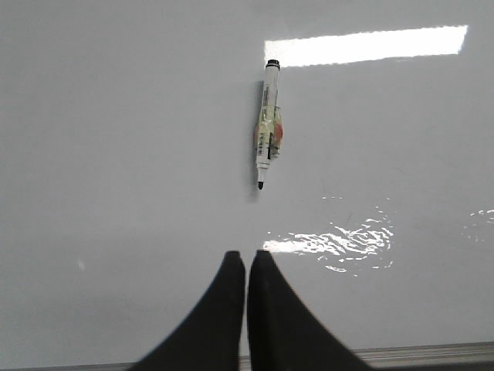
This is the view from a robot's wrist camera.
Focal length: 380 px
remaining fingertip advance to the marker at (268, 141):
273 mm.
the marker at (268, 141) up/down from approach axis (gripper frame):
Down: 36 mm.
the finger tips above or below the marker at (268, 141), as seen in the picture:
Below.
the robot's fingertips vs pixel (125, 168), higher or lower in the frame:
Lower.
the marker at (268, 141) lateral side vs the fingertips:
Right.
